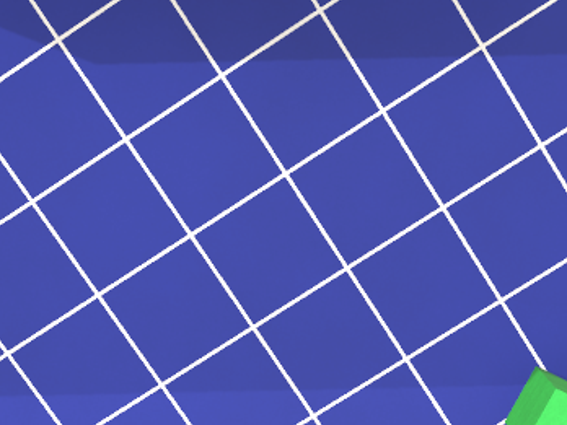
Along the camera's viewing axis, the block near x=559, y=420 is nineteen centimetres out.
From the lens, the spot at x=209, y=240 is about twenty centimetres away.
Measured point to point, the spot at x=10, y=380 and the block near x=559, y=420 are fourteen centimetres apart.
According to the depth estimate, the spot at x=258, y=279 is twenty centimetres from the camera.
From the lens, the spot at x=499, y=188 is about twenty centimetres away.
